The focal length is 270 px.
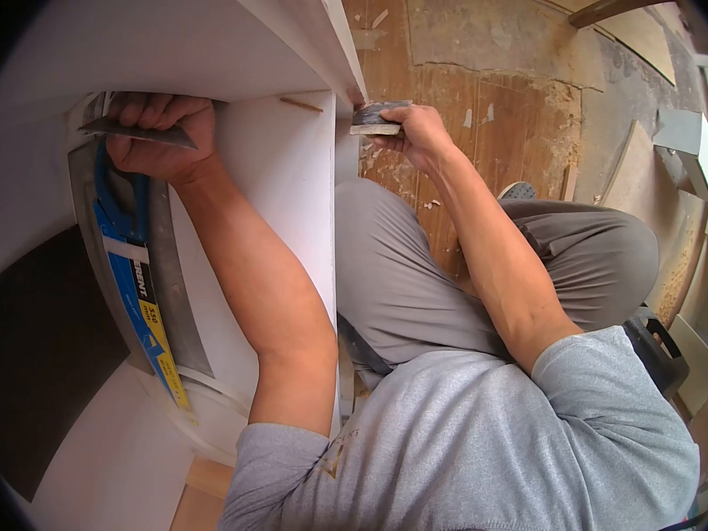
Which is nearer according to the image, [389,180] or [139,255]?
[139,255]

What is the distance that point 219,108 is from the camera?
0.817 feet

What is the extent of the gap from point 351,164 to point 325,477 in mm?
575

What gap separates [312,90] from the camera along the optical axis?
0.24 meters

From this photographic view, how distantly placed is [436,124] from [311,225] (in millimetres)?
231

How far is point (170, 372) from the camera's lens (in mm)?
435

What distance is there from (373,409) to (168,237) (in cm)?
36.3

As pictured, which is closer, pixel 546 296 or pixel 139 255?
pixel 546 296

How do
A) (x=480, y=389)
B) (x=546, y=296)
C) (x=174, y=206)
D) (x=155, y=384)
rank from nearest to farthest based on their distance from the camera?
1. (x=480, y=389)
2. (x=546, y=296)
3. (x=174, y=206)
4. (x=155, y=384)

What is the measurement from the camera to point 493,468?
149mm

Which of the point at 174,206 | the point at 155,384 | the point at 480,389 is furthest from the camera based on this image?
the point at 155,384

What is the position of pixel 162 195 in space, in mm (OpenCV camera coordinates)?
(-265, -99, 300)

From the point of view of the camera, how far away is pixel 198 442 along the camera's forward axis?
0.63 metres

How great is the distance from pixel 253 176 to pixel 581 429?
397 mm

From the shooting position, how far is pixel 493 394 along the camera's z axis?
0.762ft

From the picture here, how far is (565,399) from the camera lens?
0.551 feet

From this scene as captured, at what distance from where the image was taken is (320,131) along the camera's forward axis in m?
0.26

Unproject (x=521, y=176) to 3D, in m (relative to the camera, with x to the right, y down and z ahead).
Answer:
(0.470, -0.257, 0.638)

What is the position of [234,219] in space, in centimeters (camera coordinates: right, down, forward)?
(-12.2, -4.7, 25.7)

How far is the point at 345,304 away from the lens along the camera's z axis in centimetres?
45.5

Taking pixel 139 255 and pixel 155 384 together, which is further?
pixel 155 384

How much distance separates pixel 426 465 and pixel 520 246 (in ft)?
0.88

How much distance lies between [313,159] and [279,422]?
0.27 metres
